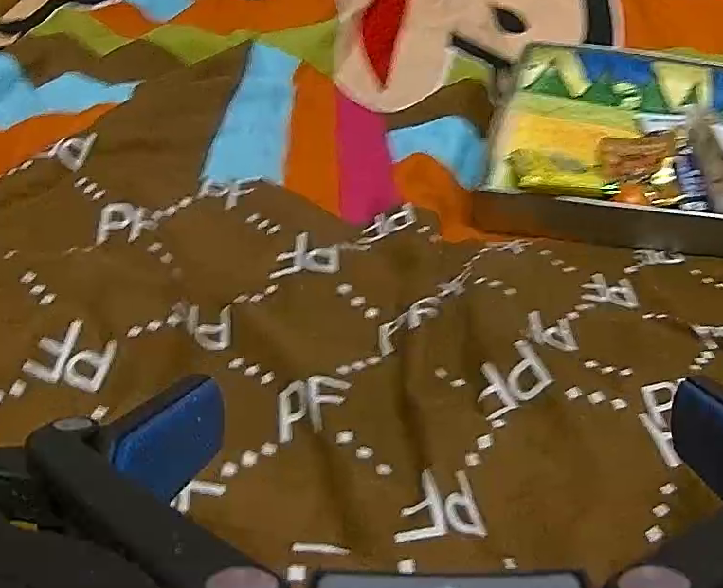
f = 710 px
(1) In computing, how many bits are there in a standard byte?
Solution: Eight
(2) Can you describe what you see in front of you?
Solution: My two gripper fingers, with blue pads, are over a brown cloth printed with white letters and dotted lines. Farther back, the cloth has a colourful cartoon-like design in orange, light blue, green and pink. At the upper right is a shallow box or tray with a bright picture inside it, holding several small wrapped items.
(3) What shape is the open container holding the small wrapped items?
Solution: Rectangular
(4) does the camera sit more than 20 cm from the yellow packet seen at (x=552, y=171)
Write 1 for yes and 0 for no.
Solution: 1
